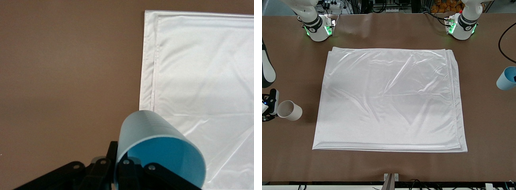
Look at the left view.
1. What's the distance from my viewpoint to the cloth at column 207, row 71, in cm? A rough figure will do. Number only.
56
2. I need to know which of the blue cup at column 159, row 150 and the surface at column 30, row 71 is farther from the camera.
surface at column 30, row 71
3. Could you check if the surface at column 11, row 148 is closer to the camera than 30 cm?
no
